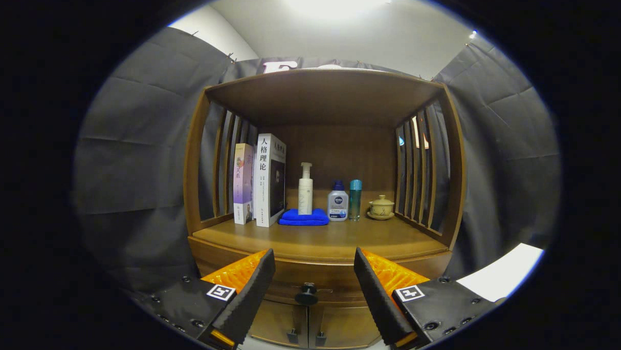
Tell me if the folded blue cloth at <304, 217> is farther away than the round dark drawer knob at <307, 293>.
yes
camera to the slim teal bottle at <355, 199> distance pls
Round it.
47 centimeters
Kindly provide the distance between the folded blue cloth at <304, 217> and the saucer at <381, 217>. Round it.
23 centimeters
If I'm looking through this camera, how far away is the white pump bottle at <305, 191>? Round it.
48 centimeters
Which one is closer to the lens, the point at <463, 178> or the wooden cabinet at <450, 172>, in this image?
the point at <463, 178>
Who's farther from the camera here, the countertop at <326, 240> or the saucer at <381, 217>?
the saucer
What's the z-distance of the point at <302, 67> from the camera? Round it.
113 centimeters
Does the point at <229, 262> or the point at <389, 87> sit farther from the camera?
the point at <389, 87>
